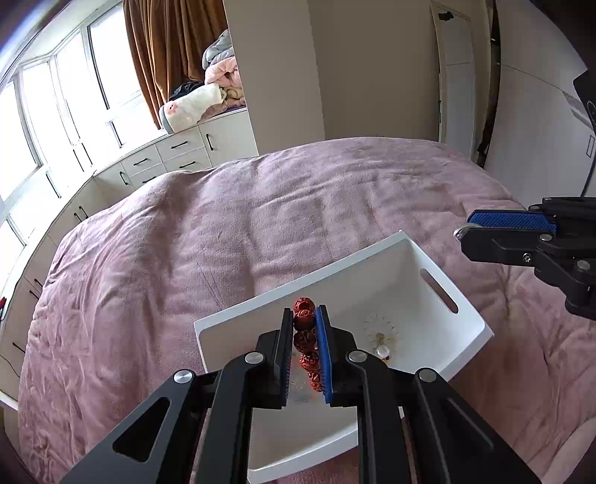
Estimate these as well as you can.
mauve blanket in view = Yes
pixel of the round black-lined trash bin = Not in this picture
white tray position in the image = (x=376, y=260)
